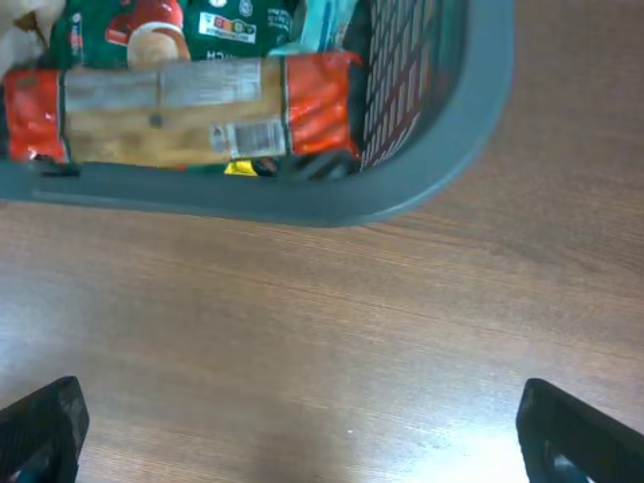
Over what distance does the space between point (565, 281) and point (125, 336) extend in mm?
436

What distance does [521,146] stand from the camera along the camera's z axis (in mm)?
438

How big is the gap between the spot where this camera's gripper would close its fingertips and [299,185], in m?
0.08

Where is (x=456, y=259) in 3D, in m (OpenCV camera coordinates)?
(0.131, 0.018, 0.430)

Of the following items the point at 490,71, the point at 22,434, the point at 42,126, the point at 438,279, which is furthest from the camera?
the point at 438,279

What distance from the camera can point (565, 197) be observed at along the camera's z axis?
0.43 m

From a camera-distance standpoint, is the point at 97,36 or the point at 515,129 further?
the point at 515,129

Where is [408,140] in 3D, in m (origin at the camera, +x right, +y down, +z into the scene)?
(0.032, -0.037, 0.162)

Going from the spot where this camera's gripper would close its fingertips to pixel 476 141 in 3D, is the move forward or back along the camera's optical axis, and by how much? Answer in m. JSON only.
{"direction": "forward", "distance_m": 0.063}

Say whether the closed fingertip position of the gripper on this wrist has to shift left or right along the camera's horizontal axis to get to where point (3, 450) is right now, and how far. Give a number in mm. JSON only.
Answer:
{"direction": "left", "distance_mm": 47}

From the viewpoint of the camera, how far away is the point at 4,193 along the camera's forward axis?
166 mm

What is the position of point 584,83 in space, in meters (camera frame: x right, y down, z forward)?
(0.262, -0.158, 0.443)

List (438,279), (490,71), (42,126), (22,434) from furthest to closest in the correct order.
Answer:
(438,279)
(42,126)
(490,71)
(22,434)

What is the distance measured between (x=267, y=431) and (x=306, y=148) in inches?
10.71

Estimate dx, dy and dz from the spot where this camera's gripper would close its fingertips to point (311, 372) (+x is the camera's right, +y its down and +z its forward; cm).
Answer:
(-0.6, 9.3, 33.0)

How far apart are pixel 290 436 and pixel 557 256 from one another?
0.31 m

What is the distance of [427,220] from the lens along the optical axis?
1.424ft

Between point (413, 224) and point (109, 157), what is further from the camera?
point (413, 224)

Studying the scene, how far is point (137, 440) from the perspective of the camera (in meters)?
0.42

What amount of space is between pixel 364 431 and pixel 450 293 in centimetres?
15.6

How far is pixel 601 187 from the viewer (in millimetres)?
433

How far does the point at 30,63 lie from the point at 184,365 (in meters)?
0.31

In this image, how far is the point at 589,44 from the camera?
0.45 metres

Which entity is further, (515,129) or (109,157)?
(515,129)

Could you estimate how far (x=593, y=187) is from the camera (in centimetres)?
43.4

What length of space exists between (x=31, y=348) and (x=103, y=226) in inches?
5.71

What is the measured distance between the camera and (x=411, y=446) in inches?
16.41
